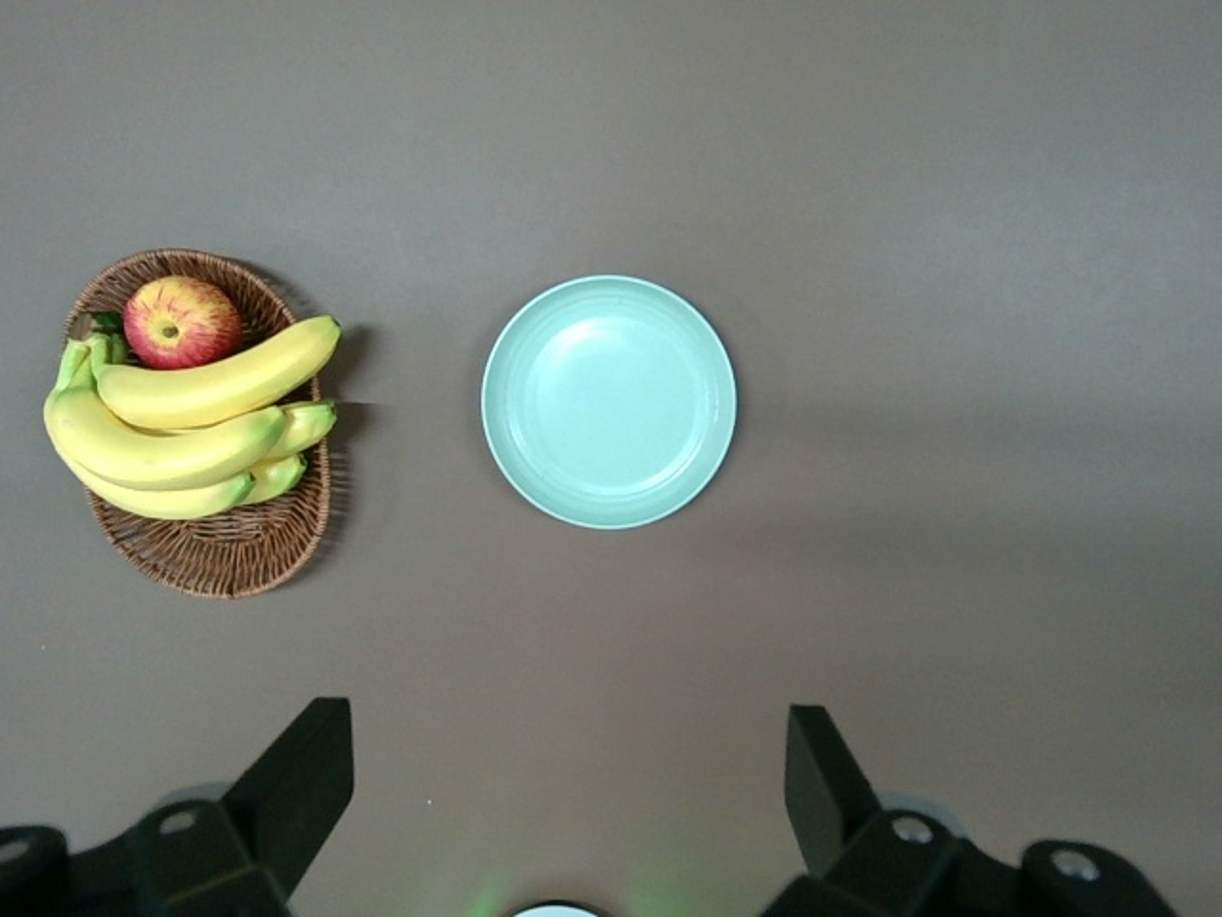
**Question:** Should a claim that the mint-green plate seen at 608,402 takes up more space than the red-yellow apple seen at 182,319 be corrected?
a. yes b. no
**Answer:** b

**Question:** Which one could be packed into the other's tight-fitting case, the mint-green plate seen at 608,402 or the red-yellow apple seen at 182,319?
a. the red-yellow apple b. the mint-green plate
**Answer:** a

